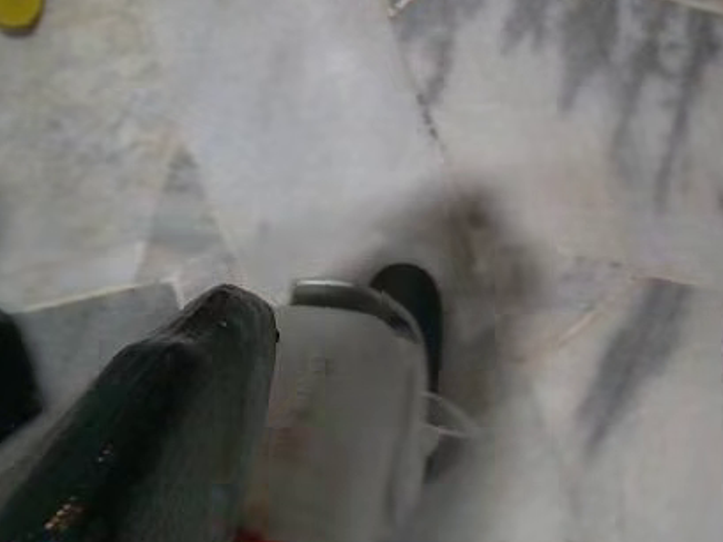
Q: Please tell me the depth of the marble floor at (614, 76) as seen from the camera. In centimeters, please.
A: Measured from the camera, the marble floor at (614, 76) is 60.9 centimeters away.
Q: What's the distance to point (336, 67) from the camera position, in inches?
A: Relative to the camera, point (336, 67) sits at a depth of 25.0 inches.
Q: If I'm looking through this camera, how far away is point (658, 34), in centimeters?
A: The range from the camera to point (658, 34) is 60.4 centimeters.
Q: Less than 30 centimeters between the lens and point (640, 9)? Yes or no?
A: no
